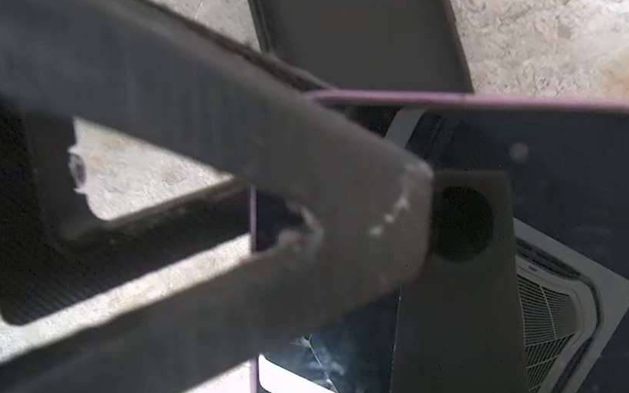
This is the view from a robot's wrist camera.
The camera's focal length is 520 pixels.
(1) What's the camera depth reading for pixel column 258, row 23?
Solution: 23.0 cm
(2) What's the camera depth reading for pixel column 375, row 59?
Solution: 21.4 cm
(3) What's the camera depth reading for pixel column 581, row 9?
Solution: 18.9 cm
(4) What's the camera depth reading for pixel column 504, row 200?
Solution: 7.6 cm
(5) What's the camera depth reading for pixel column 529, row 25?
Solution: 19.5 cm
